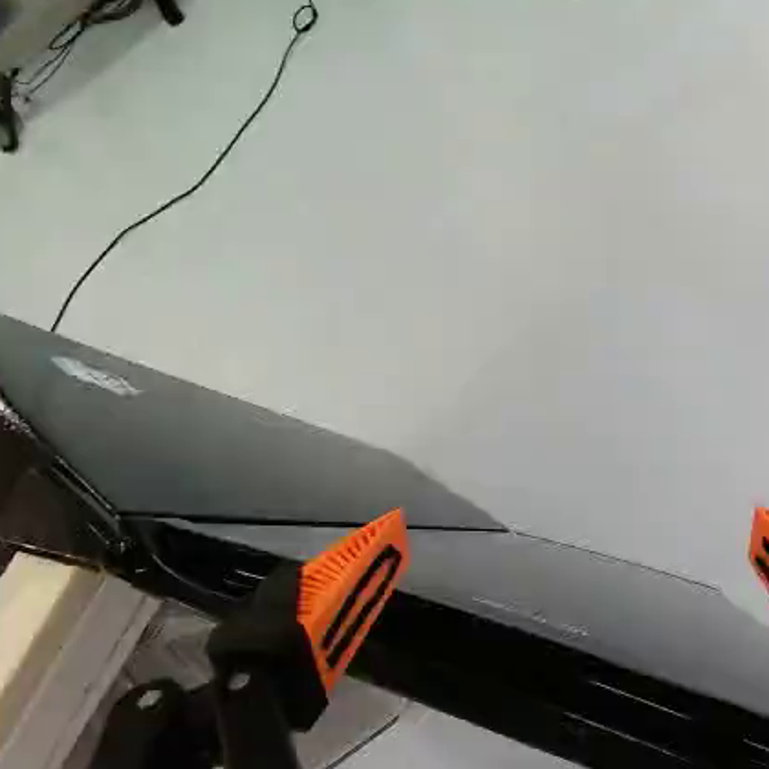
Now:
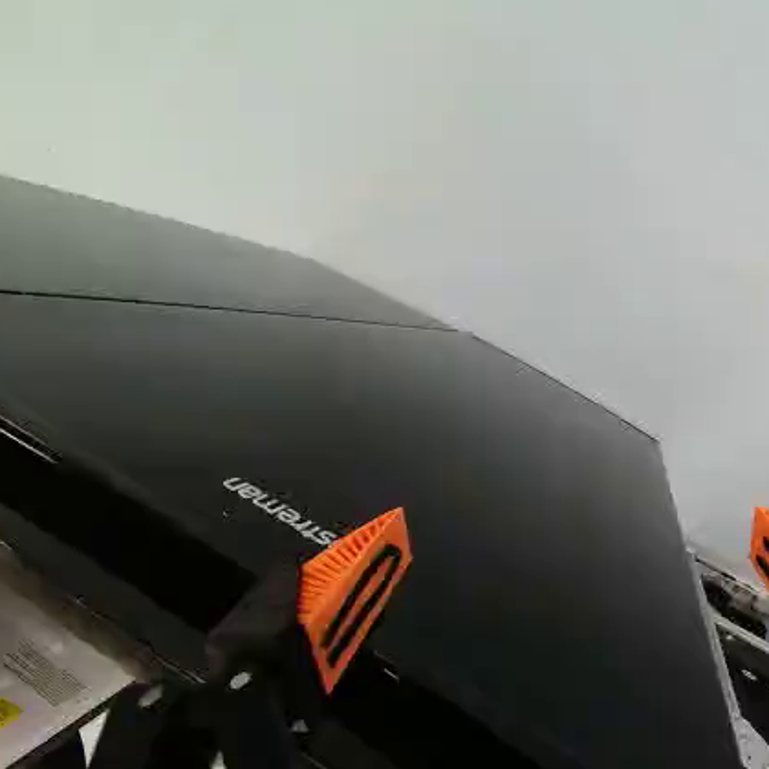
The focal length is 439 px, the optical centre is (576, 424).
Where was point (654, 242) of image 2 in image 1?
[691, 472]
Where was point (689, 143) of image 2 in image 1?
[720, 400]
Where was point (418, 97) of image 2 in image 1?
[510, 347]
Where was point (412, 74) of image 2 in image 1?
[508, 331]
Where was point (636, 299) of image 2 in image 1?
[674, 519]
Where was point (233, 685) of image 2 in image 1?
on the gripper
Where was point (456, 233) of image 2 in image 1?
[522, 447]
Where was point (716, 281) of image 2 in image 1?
[747, 510]
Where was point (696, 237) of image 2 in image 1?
[728, 471]
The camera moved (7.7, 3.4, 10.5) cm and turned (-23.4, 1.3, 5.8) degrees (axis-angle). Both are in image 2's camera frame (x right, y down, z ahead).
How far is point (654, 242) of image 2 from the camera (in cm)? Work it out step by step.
In image 1: (691, 472)
Lens distortion: small
Corrected for the turn = (691, 472) rotated by (23.4, -1.3, -5.8) degrees = (680, 277)
Parallax in y = 277 − 242 = 35 px
Pixels from centre = 277 − 424 = -147 px
Depth = (focal length × move down − pixels from centre × move ahead) / parallax = (439 × 3.4 − (-147) × 10.5) / 35 = (1492.6 − (-1543.5)) / 35 = 3036.1 / 35 = 86.7 cm
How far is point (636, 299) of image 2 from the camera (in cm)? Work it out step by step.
In image 1: (674, 519)
Lens distortion: small
Corrected for the turn = (674, 519) rotated by (23.4, -1.3, -5.8) degrees = (663, 327)
Parallax in y = 327 − 299 = 28 px
Pixels from centre = 327 − 424 = -97 px
Depth = (focal length × move down − pixels from centre × move ahead) / parallax = (439 × 3.4 − (-97) × 10.5) / 28 = (1492.6 − (-1018.5)) / 28 = 2511.1 / 28 = 89.7 cm
